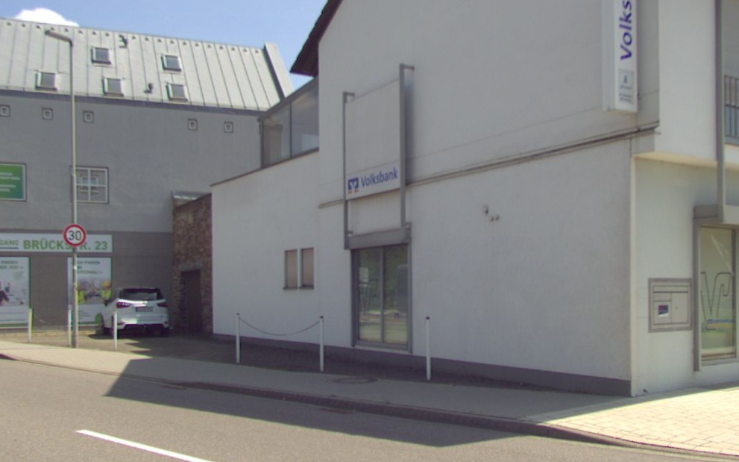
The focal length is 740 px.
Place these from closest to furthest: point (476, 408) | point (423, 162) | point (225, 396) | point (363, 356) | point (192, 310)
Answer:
1. point (476, 408)
2. point (225, 396)
3. point (423, 162)
4. point (363, 356)
5. point (192, 310)

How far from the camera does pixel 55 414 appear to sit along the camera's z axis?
948 centimetres

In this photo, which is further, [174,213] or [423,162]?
[174,213]

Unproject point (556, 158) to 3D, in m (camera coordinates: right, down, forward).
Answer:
(2.66, -0.99, 10.62)

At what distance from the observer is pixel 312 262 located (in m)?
17.3

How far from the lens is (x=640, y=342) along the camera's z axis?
9.38 m

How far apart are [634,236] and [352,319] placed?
7179mm

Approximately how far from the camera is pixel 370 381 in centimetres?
1225

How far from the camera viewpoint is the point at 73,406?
1007 centimetres

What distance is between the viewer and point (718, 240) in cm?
1139

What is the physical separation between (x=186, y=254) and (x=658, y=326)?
64.7 ft

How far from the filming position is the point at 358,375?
44.1 ft

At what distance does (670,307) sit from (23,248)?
2342cm

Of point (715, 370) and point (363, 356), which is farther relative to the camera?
point (363, 356)

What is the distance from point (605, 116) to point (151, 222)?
846 inches

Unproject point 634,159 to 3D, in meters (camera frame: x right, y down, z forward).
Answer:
(3.37, -0.88, 9.51)

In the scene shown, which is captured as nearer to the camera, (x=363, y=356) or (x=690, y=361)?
(x=690, y=361)

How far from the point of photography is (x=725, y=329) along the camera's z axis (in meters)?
11.2

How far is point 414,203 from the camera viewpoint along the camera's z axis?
44.6ft

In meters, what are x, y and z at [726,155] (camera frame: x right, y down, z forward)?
(4.76, -0.96, 9.93)

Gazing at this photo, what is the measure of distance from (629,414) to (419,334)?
535 cm

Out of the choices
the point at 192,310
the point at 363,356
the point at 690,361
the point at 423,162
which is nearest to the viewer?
the point at 690,361

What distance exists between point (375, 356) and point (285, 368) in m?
1.90
